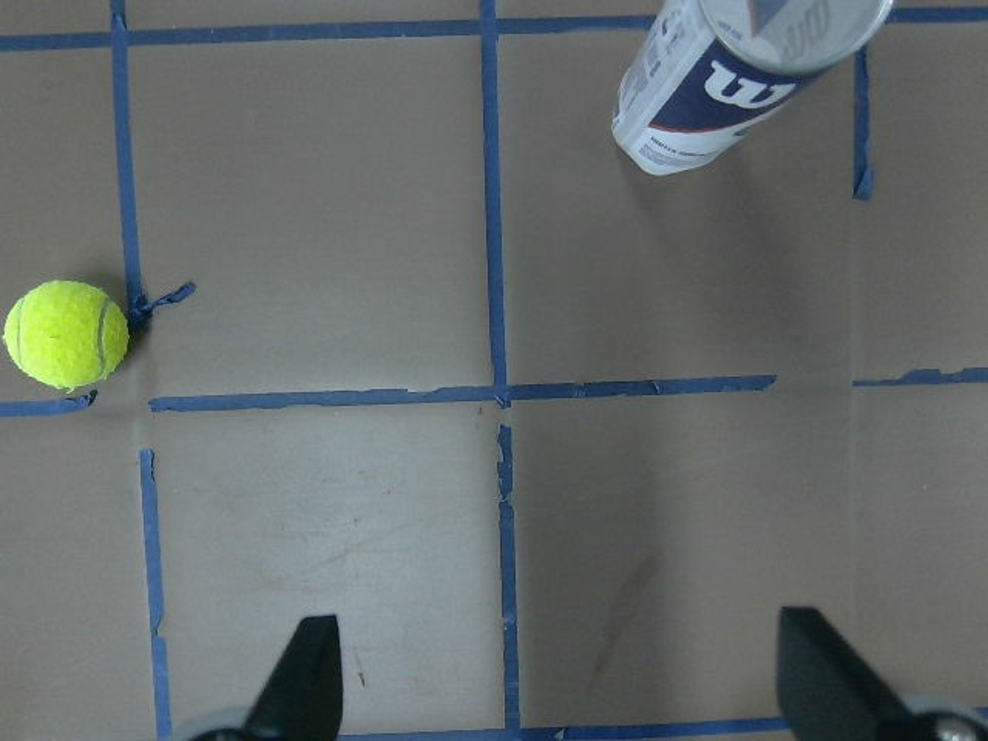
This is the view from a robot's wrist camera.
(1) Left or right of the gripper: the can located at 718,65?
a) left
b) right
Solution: b) right
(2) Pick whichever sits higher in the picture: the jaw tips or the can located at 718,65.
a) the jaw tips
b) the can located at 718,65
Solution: b) the can located at 718,65
